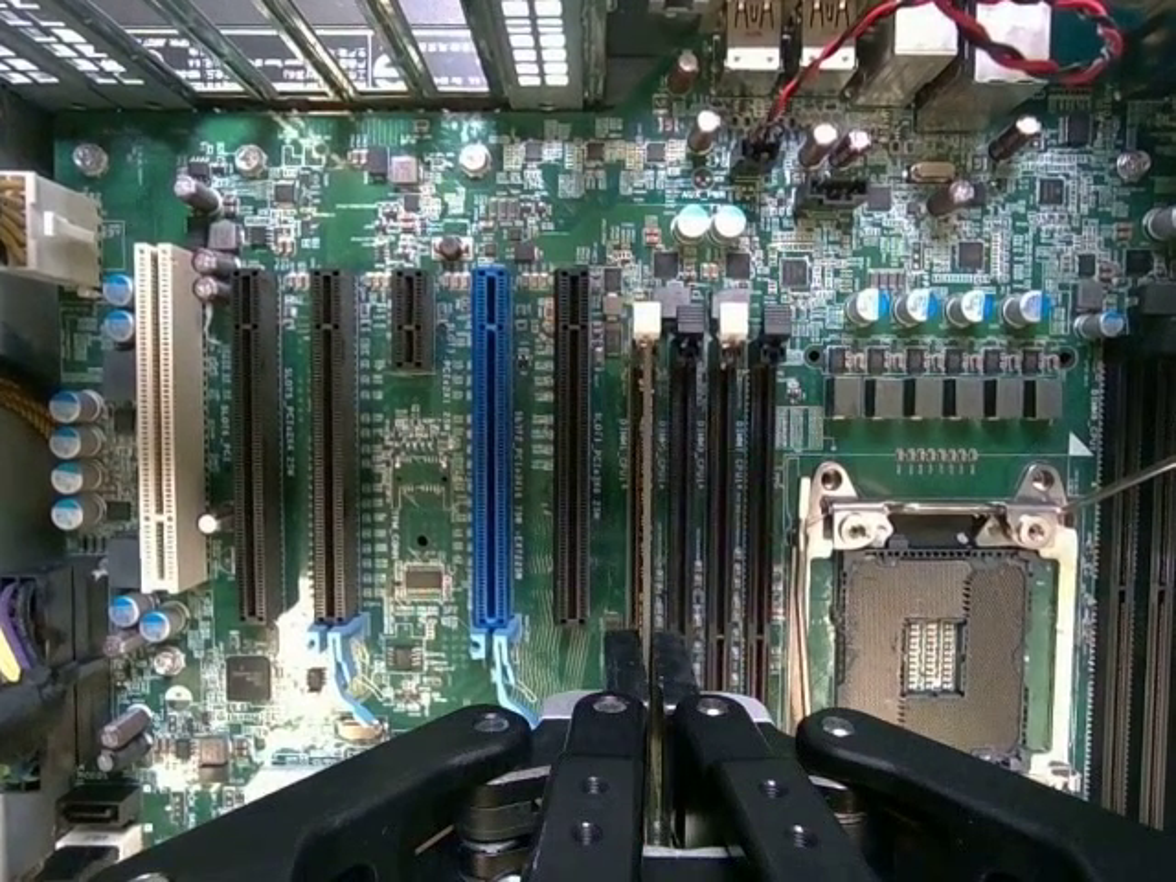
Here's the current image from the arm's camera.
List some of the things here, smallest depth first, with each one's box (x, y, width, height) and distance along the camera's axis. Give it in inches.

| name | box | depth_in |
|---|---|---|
| white plastic connector | [0, 171, 101, 119] | 6.5 |
| white plastic connector | [718, 301, 32, 46] | 6.6 |
| white plastic connector | [632, 301, 30, 43] | 6.6 |
| white expansion slot | [134, 244, 74, 350] | 6.8 |
| silver capacitor | [797, 123, 41, 46] | 6.9 |
| silver capacitor | [173, 173, 51, 42] | 6.9 |
| silver capacitor | [687, 108, 35, 46] | 6.9 |
| black expansion slot | [311, 270, 49, 353] | 6.9 |
| black expansion slot | [665, 333, 37, 305] | 7.0 |
| black expansion slot | [230, 268, 55, 355] | 7.0 |
| silver capacitor | [845, 287, 39, 40] | 7.0 |
| black expansion slot | [390, 268, 45, 105] | 7.0 |
| silver capacitor | [1001, 290, 45, 39] | 7.1 |
| silver capacitor | [893, 288, 40, 41] | 7.1 |
| silver capacitor | [1073, 311, 53, 31] | 7.1 |
| silver capacitor | [944, 290, 43, 39] | 7.1 |
| blue expansion slot | [470, 266, 44, 392] | 7.1 |
| black expansion slot | [553, 268, 41, 357] | 7.2 |
| silver capacitor | [99, 704, 54, 46] | 7.3 |
| black memory slot | [746, 342, 35, 360] | 7.3 |

